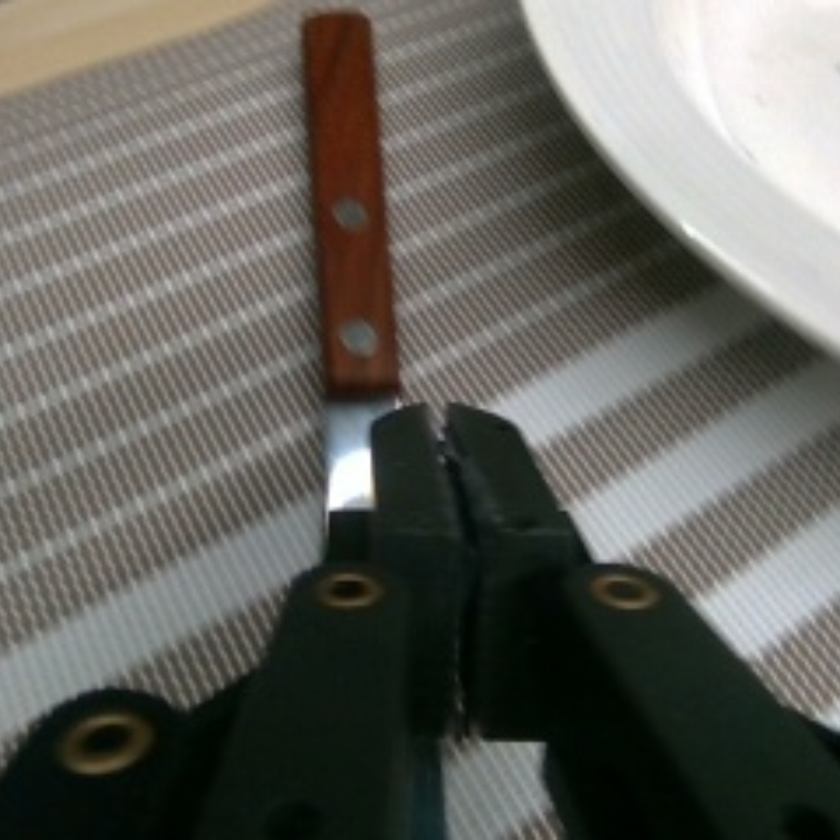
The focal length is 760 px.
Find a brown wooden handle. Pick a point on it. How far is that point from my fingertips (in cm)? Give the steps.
Where the fingertips would meet: pixel (440, 463), depth ≈ 11.2 cm
Brown wooden handle: pixel (358, 313), depth ≈ 13.3 cm
Forward = object depth − fingertip depth = 13.3 − 11.2 = 2.1 cm
Right of the fingertips ≈ -1.2 cm
Down from the fingertips ≈ -2.5 cm
Total distance = √(forward² + right² + down²) = √(2.1² + (-1.2)² + (-2.5)²) = 3.5 cm
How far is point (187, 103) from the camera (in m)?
0.167
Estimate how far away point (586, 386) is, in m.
0.135
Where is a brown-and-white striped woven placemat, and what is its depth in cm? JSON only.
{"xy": [47, 281], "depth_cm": 14.1}
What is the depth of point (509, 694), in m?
0.078
